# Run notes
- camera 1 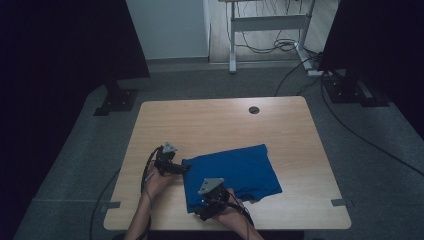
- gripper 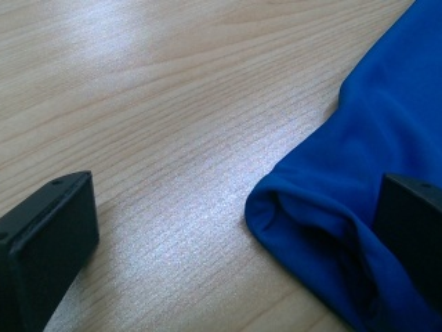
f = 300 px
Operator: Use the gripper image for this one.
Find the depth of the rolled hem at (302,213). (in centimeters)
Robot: 8.8
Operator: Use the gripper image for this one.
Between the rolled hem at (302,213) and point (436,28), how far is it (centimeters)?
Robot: 13.0
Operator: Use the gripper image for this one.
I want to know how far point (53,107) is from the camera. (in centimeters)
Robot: 11.9
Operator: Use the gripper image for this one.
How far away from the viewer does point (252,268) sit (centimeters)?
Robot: 9.5
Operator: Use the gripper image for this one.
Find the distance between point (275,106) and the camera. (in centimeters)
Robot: 12.7
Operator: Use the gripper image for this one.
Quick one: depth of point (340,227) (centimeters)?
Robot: 8.5
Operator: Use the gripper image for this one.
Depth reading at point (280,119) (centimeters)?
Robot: 12.4
